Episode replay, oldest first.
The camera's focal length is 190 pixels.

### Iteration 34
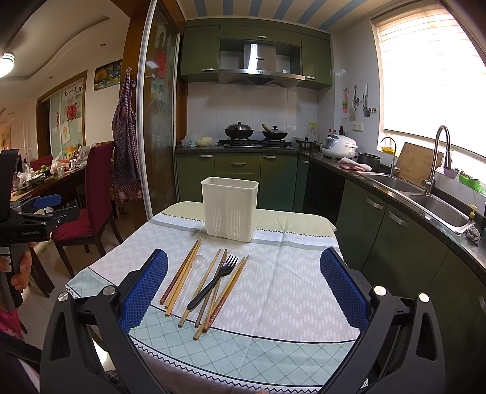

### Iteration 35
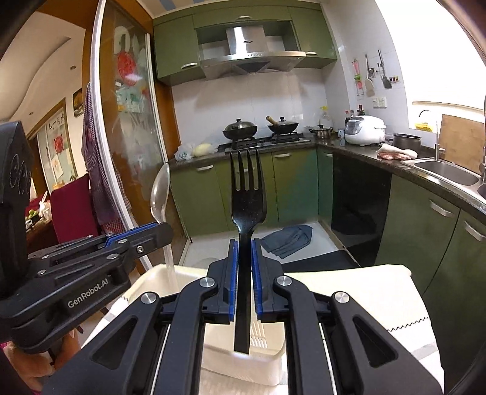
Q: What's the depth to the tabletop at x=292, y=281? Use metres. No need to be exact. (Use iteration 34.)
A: Approx. 0.37 m
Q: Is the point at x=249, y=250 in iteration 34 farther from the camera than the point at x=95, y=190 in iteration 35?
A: No
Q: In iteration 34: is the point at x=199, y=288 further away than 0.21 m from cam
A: Yes
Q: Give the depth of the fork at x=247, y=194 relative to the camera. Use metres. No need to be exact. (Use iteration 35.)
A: Approx. 0.13 m
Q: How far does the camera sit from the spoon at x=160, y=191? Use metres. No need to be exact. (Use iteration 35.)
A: Approx. 0.14 m
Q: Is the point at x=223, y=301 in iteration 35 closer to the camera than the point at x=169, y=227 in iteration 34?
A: Yes
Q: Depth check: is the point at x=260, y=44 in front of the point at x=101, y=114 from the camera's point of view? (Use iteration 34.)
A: Yes
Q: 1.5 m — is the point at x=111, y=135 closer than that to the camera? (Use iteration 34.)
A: No
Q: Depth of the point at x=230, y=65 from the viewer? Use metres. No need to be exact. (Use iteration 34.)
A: Approx. 1.95 m
